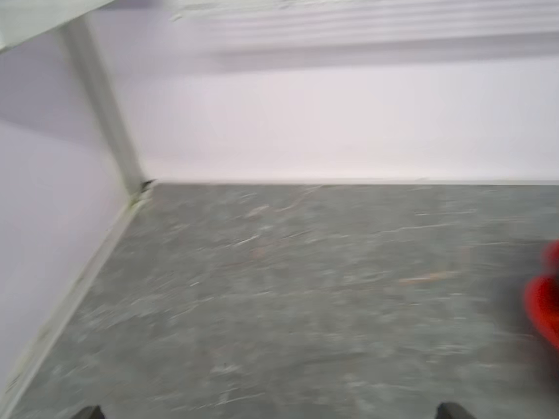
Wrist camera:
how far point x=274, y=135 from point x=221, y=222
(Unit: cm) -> 16.4 centimeters.
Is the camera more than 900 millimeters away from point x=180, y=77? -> No.
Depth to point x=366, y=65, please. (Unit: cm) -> 49.9 centimeters.
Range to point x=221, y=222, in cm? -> 51.4 centimeters.
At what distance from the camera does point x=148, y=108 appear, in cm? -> 56.6 centimeters.
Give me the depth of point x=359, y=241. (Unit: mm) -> 463 millimeters.
